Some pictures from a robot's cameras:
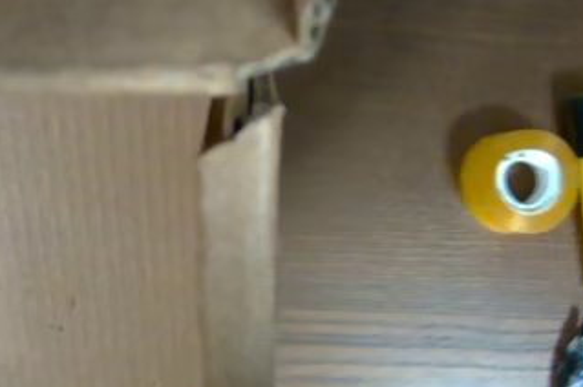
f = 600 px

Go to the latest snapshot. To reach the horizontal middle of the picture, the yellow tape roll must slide left.
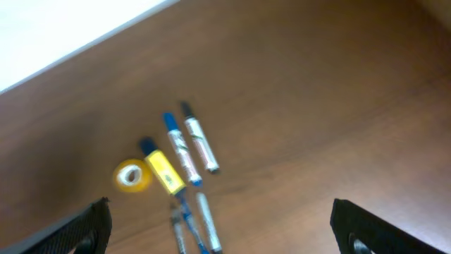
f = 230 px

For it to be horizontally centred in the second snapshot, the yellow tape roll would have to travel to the right.
